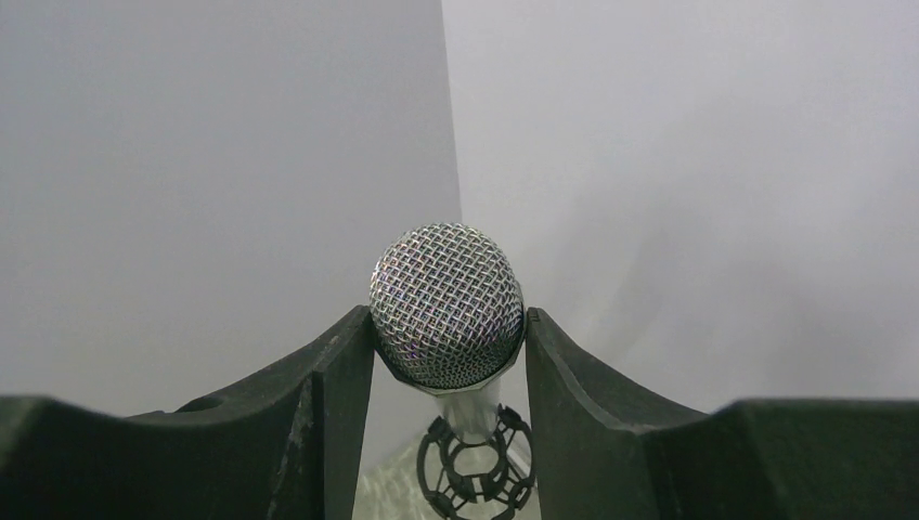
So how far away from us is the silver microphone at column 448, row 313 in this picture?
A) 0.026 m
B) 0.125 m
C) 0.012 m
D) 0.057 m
B
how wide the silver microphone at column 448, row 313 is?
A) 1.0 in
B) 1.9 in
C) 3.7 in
B
